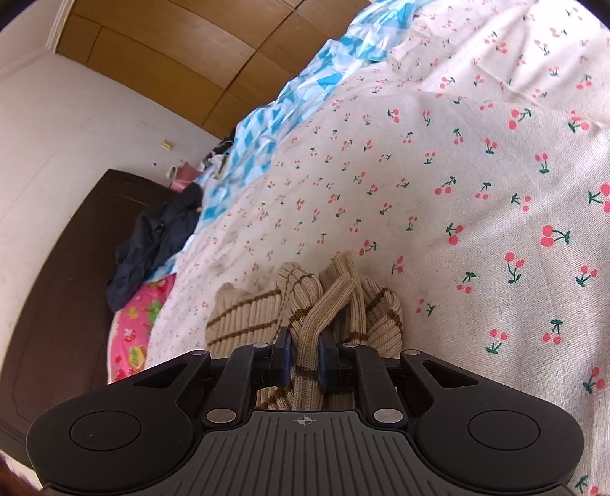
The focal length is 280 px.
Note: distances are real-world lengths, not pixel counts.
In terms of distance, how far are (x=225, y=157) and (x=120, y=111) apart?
134.8 cm

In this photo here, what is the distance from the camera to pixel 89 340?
85.5 centimetres

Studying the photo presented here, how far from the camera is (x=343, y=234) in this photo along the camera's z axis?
0.846 feet

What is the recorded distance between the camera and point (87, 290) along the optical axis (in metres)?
0.94

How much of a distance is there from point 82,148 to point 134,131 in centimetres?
46.4

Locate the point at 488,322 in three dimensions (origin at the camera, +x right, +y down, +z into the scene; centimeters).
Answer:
(9.7, 3.1, 12.6)

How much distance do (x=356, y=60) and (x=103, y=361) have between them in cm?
126.5

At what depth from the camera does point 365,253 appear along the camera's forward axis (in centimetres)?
22.6

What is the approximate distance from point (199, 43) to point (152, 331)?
2.08 meters

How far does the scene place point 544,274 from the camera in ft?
0.35

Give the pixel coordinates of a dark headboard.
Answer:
(57, 286)

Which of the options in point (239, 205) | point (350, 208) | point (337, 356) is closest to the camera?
point (337, 356)

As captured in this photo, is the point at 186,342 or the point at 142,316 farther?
the point at 142,316

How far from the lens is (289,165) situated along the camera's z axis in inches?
15.86

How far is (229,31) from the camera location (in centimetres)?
150.9

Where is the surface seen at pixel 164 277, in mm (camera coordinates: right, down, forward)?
(-466, 45, 864)

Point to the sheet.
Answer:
(458, 191)

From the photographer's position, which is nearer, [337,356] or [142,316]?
[337,356]

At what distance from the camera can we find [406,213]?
20.5cm
